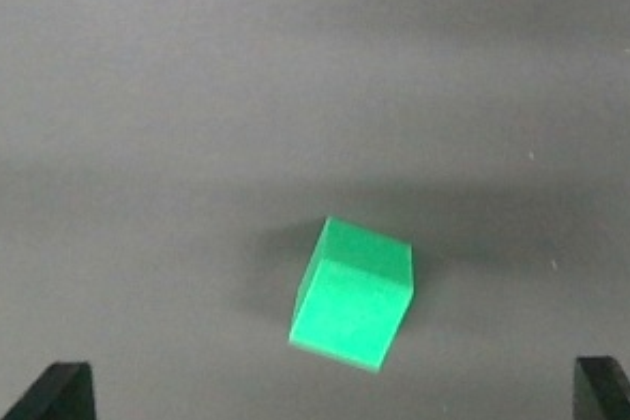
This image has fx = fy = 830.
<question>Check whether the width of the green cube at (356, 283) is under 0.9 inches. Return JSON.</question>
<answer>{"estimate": false}</answer>
